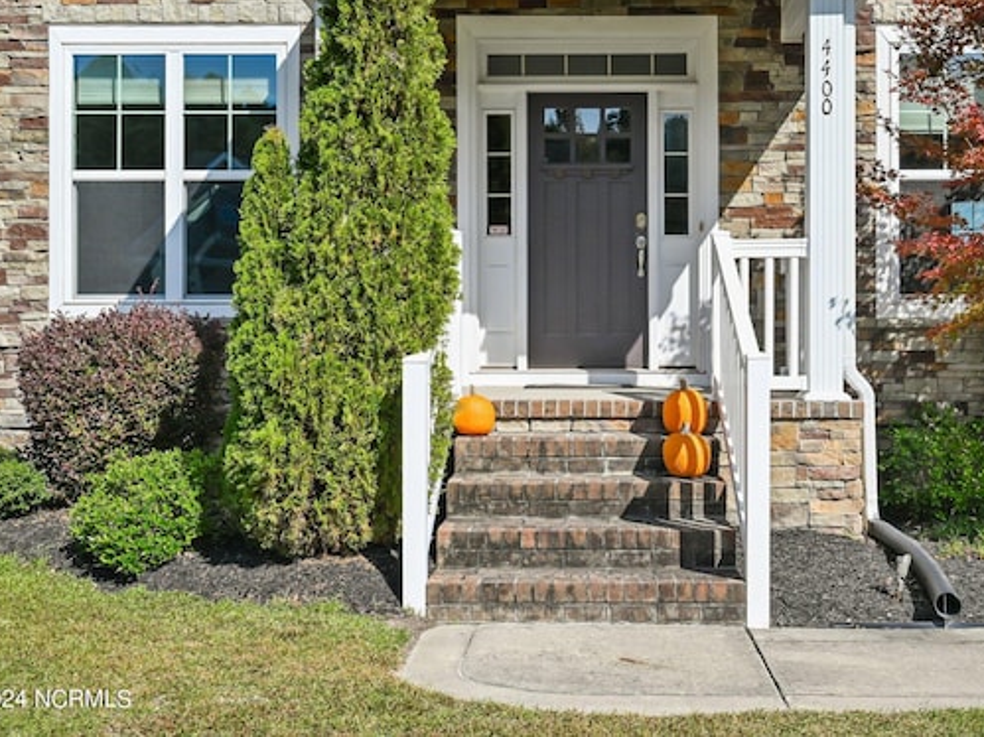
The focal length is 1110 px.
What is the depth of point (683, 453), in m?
5.844
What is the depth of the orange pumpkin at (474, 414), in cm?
612.9
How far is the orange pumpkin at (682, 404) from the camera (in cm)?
609.0
